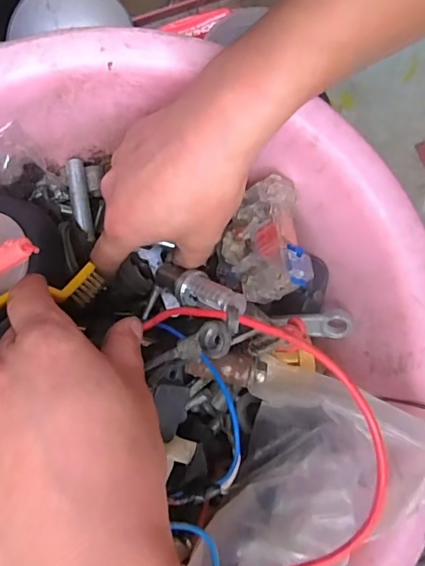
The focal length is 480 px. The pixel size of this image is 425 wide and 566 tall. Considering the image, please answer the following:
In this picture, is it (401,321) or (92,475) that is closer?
(92,475)

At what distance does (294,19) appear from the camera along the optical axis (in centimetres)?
21.9

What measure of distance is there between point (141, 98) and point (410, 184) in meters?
1.212

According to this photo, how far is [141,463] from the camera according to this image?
0.575 ft

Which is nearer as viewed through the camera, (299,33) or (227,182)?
(299,33)

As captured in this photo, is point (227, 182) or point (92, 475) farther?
point (227, 182)

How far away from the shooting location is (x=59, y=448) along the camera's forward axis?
0.166 m

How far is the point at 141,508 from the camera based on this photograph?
0.164 metres

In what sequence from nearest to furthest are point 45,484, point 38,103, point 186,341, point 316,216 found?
point 45,484
point 186,341
point 38,103
point 316,216

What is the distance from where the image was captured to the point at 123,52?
277mm

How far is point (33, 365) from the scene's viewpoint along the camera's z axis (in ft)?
0.593

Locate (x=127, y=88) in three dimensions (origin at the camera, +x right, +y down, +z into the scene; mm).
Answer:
(-57, -128, 300)

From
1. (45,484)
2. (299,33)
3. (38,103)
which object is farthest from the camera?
(38,103)

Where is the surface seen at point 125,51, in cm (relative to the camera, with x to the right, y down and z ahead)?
(-5.5, -14.2, 27.7)

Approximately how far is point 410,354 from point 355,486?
3.25 inches

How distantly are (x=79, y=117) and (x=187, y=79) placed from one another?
0.270 ft

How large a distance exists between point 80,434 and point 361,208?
0.728ft

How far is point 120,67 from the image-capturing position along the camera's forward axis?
0.283 metres

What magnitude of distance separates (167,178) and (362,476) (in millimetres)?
204

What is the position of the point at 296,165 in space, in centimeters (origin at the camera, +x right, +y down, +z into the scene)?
(5.2, -8.0, 32.8)

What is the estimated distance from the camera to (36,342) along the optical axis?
186mm

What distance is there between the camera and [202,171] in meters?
0.249

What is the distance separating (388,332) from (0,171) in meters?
0.273
